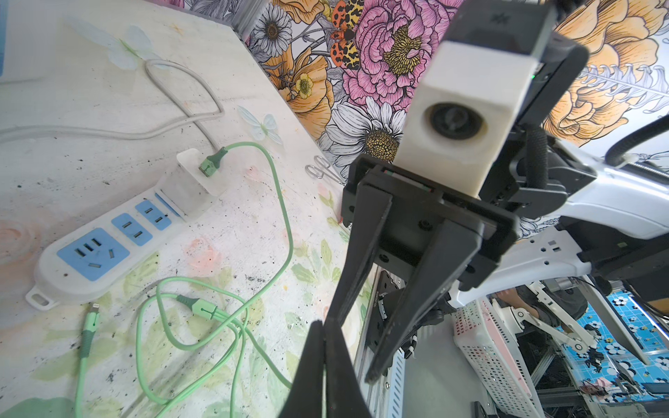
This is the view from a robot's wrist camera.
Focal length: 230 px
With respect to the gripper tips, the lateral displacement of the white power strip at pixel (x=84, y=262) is twenty centimetres to the left.
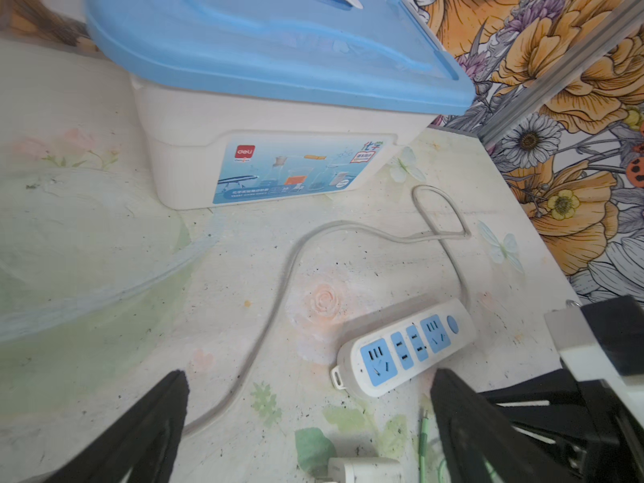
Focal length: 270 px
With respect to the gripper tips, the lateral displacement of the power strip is seven centimetres to the right.
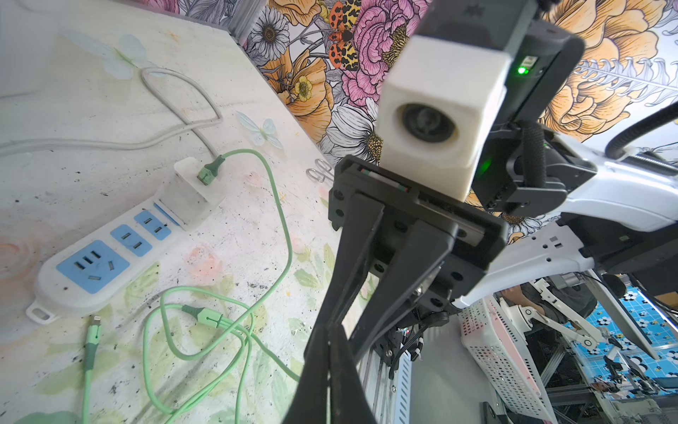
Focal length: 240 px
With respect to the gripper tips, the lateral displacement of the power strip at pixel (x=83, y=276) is twenty-one centimetres to the left.
